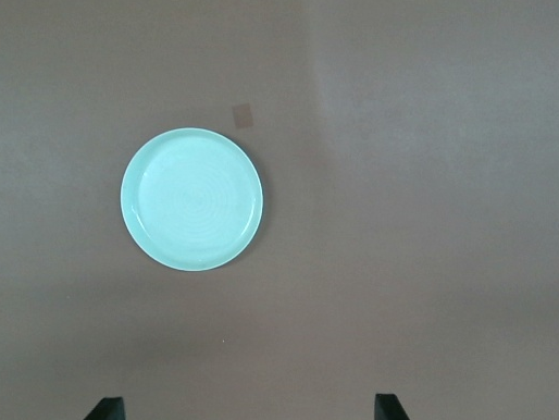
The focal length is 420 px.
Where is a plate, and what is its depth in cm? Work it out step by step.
Location: (191, 190)
Edge pixels: (191, 128), (191, 270)
Size in the image = 270 − 128 = 142 px
Actual size ≈ 18.5 cm
Distance from the camera = focal length × actual size ÷ size in the image = 420 × 18.5 ÷ 142 = 54.7 cm
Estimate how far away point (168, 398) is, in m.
0.60
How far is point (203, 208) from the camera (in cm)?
56.1
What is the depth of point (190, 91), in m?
0.54
